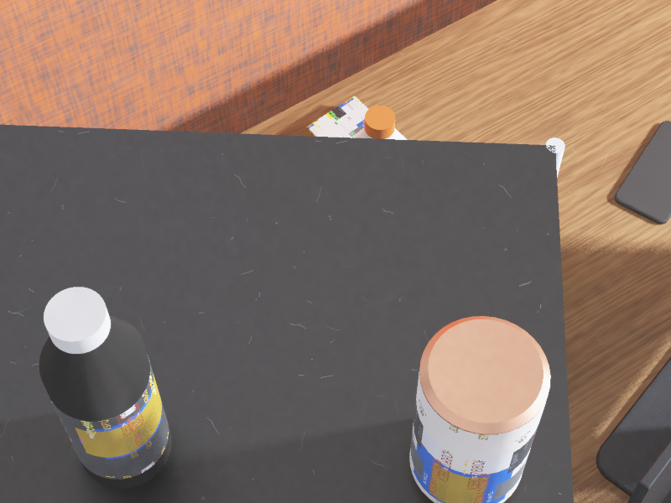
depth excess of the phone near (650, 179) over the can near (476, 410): 92.4 centimeters
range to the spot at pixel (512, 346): 63.0 centimeters
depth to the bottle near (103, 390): 62.0 centimeters
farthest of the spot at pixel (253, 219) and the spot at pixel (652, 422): the spot at pixel (652, 422)
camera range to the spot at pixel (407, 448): 73.2 centimeters
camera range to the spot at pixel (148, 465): 70.7 centimeters
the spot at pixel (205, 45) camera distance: 171.3 centimeters
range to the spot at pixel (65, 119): 165.9 centimeters
